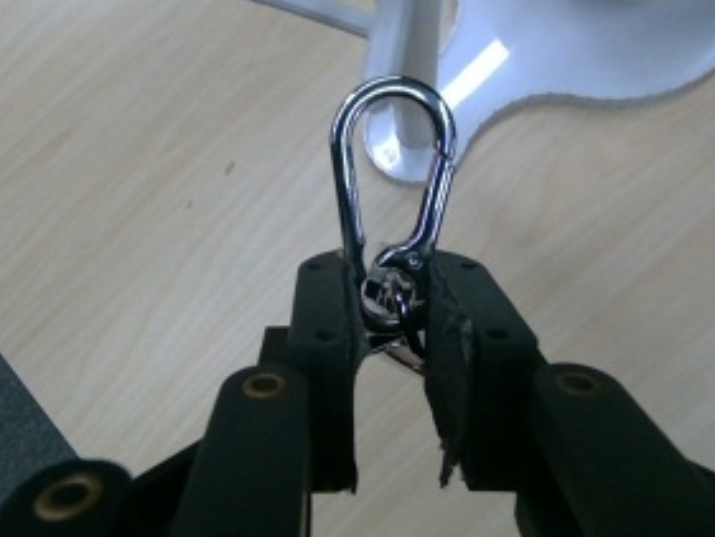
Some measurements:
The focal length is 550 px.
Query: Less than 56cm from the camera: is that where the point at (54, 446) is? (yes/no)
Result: No
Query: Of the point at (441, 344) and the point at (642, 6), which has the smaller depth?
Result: The point at (441, 344)
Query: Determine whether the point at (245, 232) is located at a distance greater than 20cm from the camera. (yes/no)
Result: Yes
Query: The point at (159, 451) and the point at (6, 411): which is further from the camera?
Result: The point at (6, 411)
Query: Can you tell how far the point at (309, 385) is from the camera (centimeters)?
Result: 7.8cm
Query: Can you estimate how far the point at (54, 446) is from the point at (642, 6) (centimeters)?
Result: 123.2cm
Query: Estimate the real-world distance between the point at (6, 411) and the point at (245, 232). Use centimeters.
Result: 108.2cm
